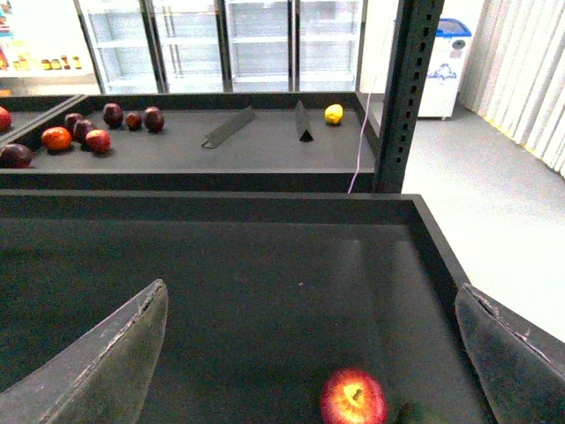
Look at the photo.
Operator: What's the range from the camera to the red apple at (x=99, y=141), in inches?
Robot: 44.9 inches
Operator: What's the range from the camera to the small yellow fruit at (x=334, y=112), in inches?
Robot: 52.7 inches
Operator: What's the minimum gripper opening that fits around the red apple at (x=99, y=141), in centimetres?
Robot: 7.6 centimetres
